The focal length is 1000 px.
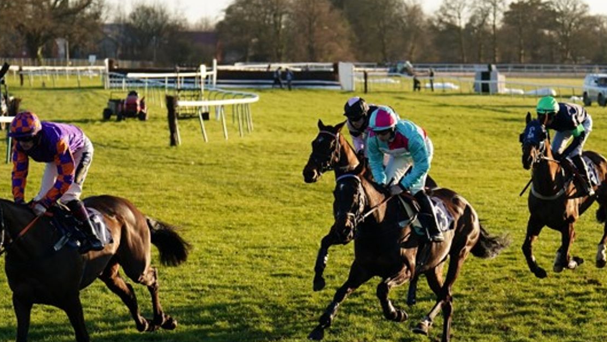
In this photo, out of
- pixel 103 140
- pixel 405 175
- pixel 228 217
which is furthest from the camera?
pixel 103 140

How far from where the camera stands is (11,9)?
7518cm

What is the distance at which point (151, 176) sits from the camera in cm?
1993

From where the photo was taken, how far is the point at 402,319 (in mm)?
8776

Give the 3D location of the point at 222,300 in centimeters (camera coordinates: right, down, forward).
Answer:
(-85, 135, 1040)

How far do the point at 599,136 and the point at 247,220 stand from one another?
18080 millimetres

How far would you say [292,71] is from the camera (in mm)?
53968

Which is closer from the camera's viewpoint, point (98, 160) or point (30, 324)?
point (30, 324)

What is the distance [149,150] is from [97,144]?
155 cm

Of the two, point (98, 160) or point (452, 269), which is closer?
point (452, 269)

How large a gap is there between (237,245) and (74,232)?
598 cm

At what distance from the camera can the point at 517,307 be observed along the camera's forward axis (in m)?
10.2

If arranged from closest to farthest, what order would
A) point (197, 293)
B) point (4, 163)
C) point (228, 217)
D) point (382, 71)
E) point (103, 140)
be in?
point (197, 293) → point (228, 217) → point (4, 163) → point (103, 140) → point (382, 71)

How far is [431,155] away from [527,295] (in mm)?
2693

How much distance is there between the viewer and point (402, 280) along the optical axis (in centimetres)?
869

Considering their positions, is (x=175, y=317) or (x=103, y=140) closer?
(x=175, y=317)

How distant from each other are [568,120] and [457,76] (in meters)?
48.0

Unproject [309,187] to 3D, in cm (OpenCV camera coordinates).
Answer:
(12, 33, 1922)

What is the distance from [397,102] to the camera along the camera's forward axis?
42.7 m

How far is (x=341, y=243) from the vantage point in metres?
8.07

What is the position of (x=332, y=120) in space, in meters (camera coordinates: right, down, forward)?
(0.99, -1.72, 33.88)

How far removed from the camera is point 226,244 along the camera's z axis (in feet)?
44.9

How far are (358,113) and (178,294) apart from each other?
9.23ft
